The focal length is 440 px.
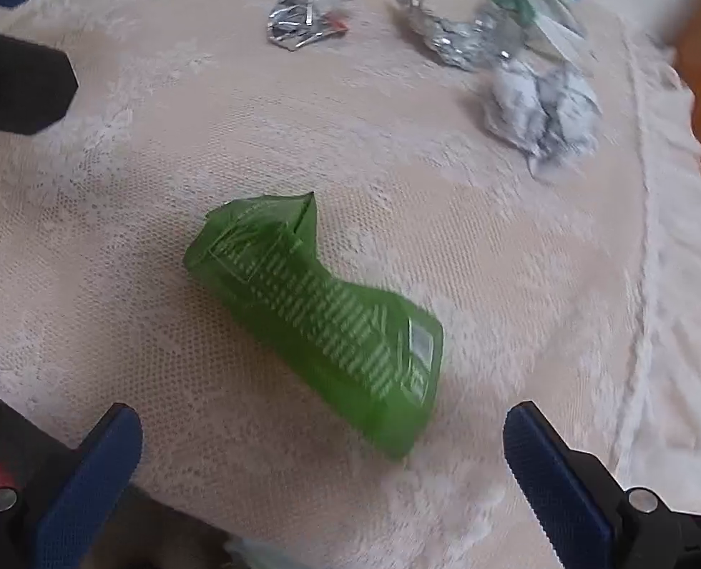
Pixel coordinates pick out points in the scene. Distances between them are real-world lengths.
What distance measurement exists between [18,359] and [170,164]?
4.52 inches

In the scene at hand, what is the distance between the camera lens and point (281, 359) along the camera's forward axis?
0.532ft

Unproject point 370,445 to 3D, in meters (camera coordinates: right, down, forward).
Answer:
(0.008, 0.058, 0.153)

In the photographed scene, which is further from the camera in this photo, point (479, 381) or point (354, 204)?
point (354, 204)

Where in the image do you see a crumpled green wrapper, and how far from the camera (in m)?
(322,320), 0.139 m

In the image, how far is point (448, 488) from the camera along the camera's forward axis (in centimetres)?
14.9

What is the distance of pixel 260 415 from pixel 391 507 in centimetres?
5.8

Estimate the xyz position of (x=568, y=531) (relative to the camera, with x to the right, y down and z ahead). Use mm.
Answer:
(46, 51, 73)

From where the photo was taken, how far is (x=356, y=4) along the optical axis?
11.31 inches

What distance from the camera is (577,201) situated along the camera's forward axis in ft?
0.75

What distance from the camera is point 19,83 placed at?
5.6cm

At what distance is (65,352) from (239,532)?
9.6 centimetres

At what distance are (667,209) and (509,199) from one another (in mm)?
131

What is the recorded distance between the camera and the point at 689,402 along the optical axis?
170 millimetres

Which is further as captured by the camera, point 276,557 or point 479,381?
point 479,381

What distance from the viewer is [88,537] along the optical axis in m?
0.07

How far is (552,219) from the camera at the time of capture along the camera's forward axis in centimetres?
21.8

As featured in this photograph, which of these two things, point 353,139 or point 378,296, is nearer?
point 378,296
